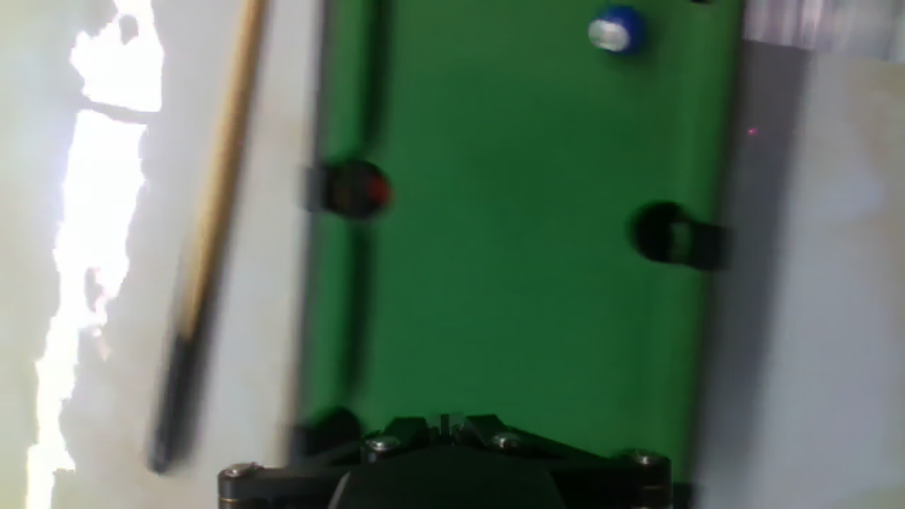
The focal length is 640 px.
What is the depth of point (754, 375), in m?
0.42
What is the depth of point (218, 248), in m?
0.42
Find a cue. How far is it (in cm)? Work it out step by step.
Position in the image: (205, 252)
Edges: (190, 232), (227, 239)
Span in the image = sqrt((227 - 190)**2 + (239 - 232)**2) = 38 px
Real span ~ 2.4 cm
Distance = focal length * real span / span in the image = 640 * 2.4 / 38 = 40.4 cm
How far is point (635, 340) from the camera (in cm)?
36.2
